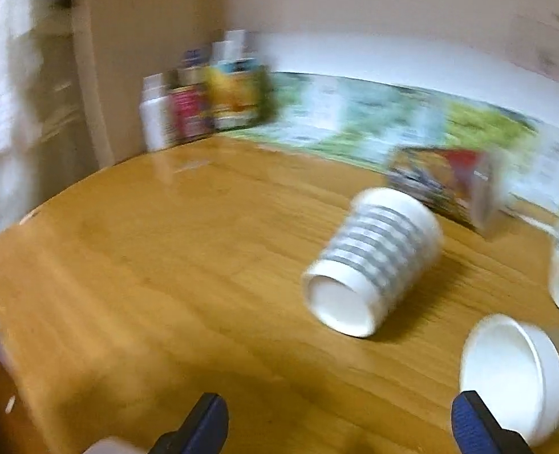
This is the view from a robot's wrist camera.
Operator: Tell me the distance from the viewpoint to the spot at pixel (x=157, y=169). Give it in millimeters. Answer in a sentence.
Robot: The spot at pixel (x=157, y=169) has a depth from the camera of 508 mm.
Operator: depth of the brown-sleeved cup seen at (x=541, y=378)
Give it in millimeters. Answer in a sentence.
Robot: The brown-sleeved cup seen at (x=541, y=378) has a depth from the camera of 110 mm.
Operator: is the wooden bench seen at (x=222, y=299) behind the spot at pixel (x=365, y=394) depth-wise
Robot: Yes.
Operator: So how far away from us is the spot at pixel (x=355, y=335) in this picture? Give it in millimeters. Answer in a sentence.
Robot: The estimated depth of the spot at pixel (x=355, y=335) from the camera is 217 mm.
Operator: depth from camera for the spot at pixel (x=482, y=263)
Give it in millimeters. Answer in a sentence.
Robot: The camera sees the spot at pixel (x=482, y=263) at a depth of 275 mm.
